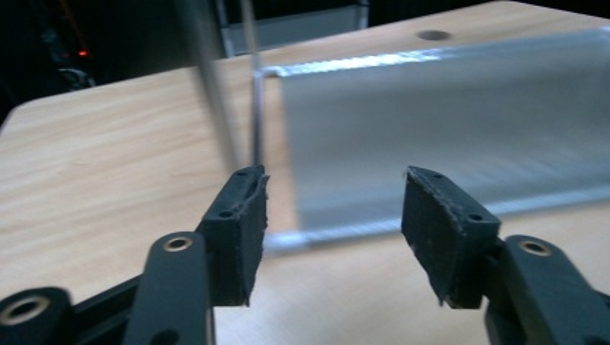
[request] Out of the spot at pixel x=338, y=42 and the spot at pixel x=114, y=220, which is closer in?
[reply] spot at pixel x=114, y=220
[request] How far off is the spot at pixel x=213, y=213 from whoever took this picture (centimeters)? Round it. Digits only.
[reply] 8
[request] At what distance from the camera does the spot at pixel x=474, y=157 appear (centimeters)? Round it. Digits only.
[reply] 24
